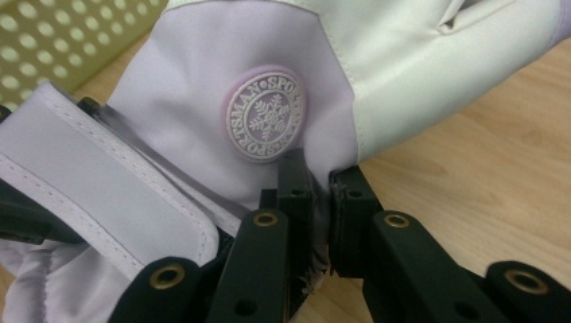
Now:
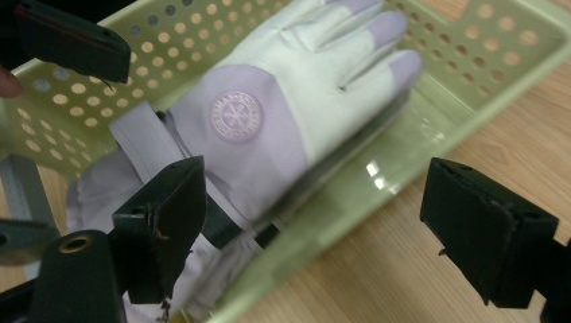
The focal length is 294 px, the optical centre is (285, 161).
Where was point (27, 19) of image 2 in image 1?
out of view
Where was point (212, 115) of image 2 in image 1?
moved
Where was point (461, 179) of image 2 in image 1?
on the gripper
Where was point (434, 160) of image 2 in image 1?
on the gripper
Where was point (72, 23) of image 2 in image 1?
moved
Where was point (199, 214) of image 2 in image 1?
on the gripper
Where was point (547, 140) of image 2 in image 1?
out of view
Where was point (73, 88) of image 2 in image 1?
out of view
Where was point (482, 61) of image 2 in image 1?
out of view
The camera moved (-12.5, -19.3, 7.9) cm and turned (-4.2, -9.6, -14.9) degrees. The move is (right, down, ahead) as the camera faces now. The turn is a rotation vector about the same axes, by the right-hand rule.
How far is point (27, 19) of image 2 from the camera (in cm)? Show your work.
Same point in image 1: out of view, so can't triangulate
Depth ≈ 11.6 cm
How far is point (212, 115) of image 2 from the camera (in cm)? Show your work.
Same point in image 1: it moved, so can't triangulate
Depth ≈ 16.4 cm
